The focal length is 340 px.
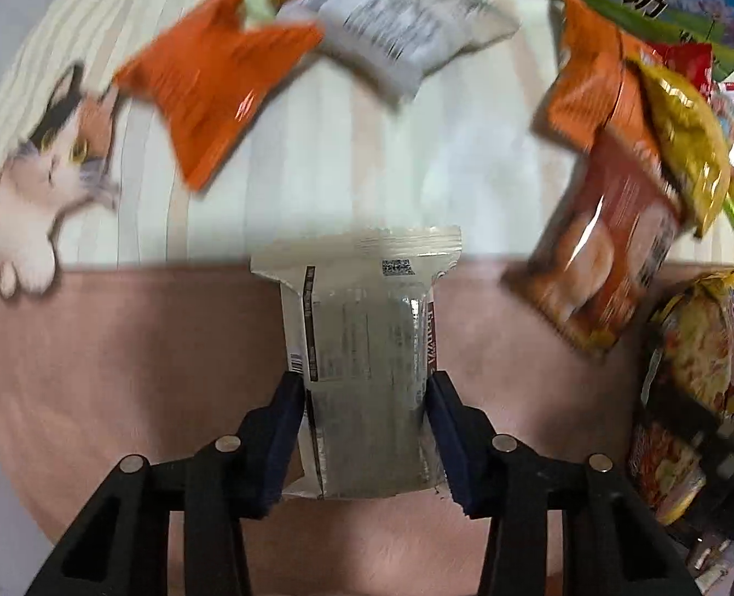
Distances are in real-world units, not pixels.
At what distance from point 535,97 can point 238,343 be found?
171mm

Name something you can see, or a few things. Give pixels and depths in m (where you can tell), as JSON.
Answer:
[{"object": "desk", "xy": [86, 357], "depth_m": 0.125}, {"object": "brown biscuit bag", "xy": [606, 253]}, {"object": "mustard-yellow bag", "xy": [689, 138]}, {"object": "clear plastic packet", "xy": [360, 351]}, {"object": "white pouch", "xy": [399, 24]}, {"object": "orange bag", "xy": [212, 79]}]

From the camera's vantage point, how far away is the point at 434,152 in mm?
126

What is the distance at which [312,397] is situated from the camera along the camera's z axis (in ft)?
0.33

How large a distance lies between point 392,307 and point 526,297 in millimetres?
63

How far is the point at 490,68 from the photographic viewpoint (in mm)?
122

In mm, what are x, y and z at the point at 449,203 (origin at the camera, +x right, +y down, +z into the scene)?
(32, -37, 126)

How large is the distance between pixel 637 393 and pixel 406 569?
14.4 centimetres

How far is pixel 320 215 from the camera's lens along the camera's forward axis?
0.412ft

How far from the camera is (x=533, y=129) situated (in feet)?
0.41

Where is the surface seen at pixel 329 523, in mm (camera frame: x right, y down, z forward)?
(-16, 99, 124)

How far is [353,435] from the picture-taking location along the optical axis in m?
0.10

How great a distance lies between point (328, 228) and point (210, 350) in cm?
6.9

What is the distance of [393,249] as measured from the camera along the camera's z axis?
103mm

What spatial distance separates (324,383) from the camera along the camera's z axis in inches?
3.94
